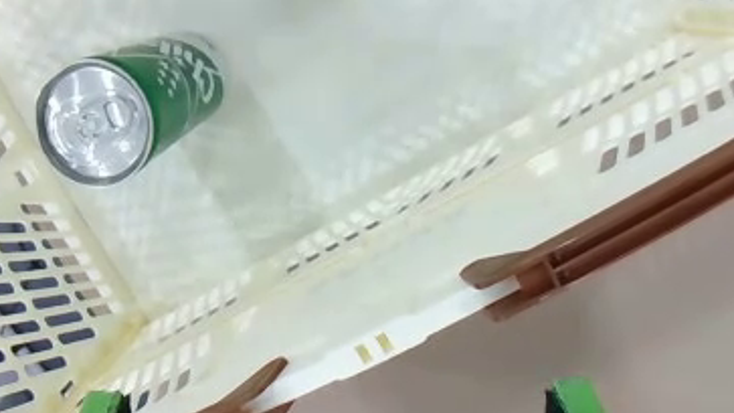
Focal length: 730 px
Operator: What is the depth value of the can seen at (120, 106)? Tell me briefly.
Robot: It's 10.9 inches away.
Operator: Jaw opening for the can seen at (120, 106)? Tell me briefly.
Robot: Around 1.8 inches across.
